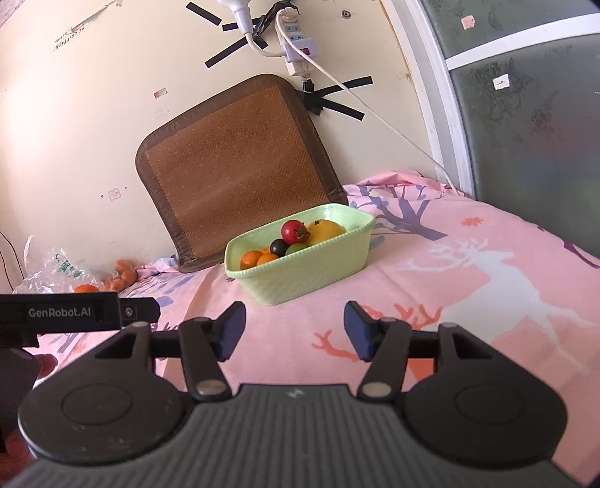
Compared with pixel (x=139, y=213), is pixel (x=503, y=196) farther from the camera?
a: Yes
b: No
b
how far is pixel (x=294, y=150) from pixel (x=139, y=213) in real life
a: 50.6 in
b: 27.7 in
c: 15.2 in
c
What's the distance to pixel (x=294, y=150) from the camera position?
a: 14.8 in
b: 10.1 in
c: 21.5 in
c
